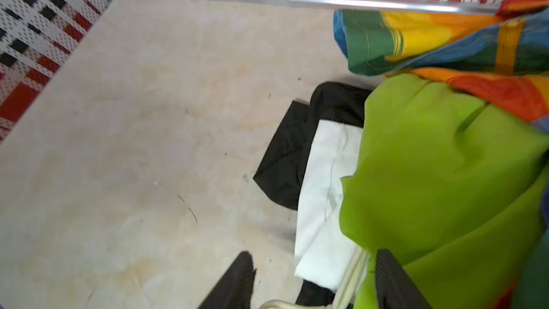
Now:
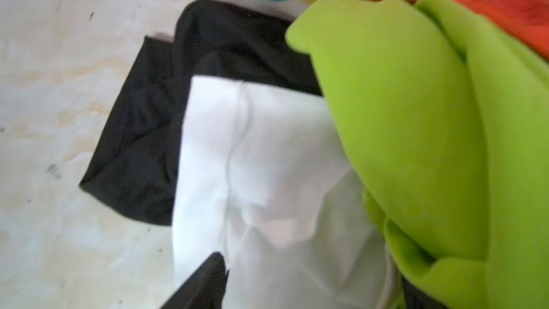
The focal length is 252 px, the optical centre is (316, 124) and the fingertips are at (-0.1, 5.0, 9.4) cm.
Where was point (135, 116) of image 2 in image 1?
[283, 144]
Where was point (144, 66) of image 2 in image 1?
[290, 116]
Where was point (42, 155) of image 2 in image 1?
[241, 169]
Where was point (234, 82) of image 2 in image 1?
[339, 124]
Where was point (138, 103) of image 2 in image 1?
[286, 136]
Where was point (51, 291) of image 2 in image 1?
[239, 245]
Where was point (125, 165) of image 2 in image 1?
[276, 170]
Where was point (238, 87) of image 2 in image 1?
[341, 126]
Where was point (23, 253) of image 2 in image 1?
[228, 220]
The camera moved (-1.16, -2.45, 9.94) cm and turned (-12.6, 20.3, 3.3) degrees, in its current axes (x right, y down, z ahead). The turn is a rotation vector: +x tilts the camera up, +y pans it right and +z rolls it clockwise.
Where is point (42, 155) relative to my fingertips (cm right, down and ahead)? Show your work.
Match in image 1: (241, 169)
Lens distortion: small
Without the rotation = (241, 169) rotated by (12.6, -20.3, -3.3) degrees = (131, 124)
Disparity in x = 131 − 42 = 89 px
Pixels from centre = 131 − 316 = -185 px
Depth = (focal length × move right − pixels from centre × move ahead) ÷ disparity = (252 × (-1.16) − (-185) × 9.94) ÷ 89 = (-292.32 − (-1838.9)) ÷ 89 = 1546.58 ÷ 89 = 17.4 cm
Right of the camera = (x − centre x) × depth ÷ focal length = (42 − 316) × 17.4 ÷ 252 = -18.9 cm
Down from the camera = (y − centre y) × depth ÷ focal length = (155 − 124) × 17.4 ÷ 252 = 2.1 cm
From the fingertips = (right, down, depth) − fingertips = (-18.9, 2.1, 17.4) − (-0.1, 5.0, 9.4) = (-18.8, -2.9, 8.0) cm
Is that point where the fingertips would close? no
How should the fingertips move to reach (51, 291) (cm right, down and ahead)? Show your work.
Match in image 1: (239, 245)
Lens distortion: small
Without the rotation = (239, 245) rotated by (12.6, -20.3, -3.3) degrees = (144, 204)
Disparity in x = 144 − 51 = 93 px
Pixels from centre = 144 − 316 = -172 px
Depth = (focal length × move right − pixels from centre × move ahead) ÷ disparity = (252 × (-1.16) − (-172) × 9.94) ÷ 93 = (-292.32 − (-1709.68)) ÷ 93 = 1417.36 ÷ 93 = 15.2 cm
Right of the camera ≈ -16.1 cm
Down from the camera ≈ 9.5 cm
From the fingertips = (right, down, depth) − fingertips = (-16.1, 9.5, 15.2) − (-0.1, 5.0, 9.4) = (-16.0, 4.5, 5.8) cm
Is that point where the fingertips would close? no
